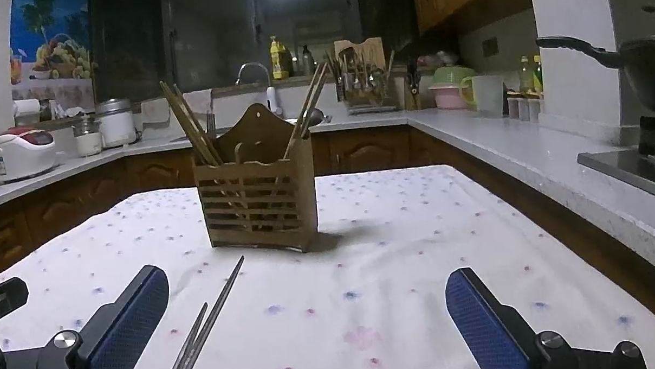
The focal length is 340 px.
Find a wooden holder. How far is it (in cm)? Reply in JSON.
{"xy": [260, 204], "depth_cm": 40.8}
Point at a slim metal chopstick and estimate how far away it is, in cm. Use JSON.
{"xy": [194, 344], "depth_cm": 24.2}
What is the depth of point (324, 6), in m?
1.99
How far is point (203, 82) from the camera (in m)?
2.16
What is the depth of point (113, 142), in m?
1.75
